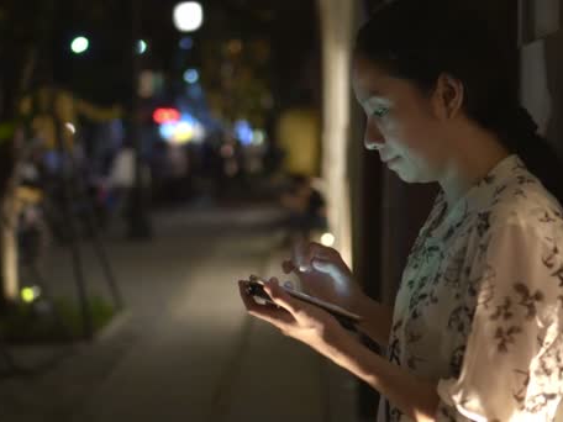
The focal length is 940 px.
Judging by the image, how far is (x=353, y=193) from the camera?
6.57m

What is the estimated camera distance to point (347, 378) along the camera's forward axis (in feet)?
23.3

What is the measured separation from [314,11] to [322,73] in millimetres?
1762

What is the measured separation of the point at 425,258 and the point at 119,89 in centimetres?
1257

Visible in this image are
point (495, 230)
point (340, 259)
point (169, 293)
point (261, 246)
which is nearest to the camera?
point (495, 230)

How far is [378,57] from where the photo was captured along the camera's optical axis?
1923 mm

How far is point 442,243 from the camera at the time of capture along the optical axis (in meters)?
1.92

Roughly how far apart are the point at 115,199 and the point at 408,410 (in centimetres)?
2205

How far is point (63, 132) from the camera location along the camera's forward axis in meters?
9.52

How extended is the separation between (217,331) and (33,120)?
2.87 metres

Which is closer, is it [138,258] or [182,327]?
[182,327]

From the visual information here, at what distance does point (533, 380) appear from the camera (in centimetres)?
167

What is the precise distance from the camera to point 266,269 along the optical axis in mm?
14201

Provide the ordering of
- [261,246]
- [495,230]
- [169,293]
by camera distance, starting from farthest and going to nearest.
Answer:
[261,246]
[169,293]
[495,230]

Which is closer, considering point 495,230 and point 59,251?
point 495,230

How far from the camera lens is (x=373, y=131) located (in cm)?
202

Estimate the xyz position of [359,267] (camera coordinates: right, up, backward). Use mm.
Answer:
(486, -348, -5793)

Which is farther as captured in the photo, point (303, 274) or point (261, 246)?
point (261, 246)

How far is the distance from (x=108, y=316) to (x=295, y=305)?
8.83 metres

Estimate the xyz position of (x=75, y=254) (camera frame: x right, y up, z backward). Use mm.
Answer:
(-1993, -425, -9151)

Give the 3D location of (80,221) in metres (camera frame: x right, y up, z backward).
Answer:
(-4.26, -0.22, -20.04)

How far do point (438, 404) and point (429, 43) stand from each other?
704 mm

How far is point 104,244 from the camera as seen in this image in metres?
18.5
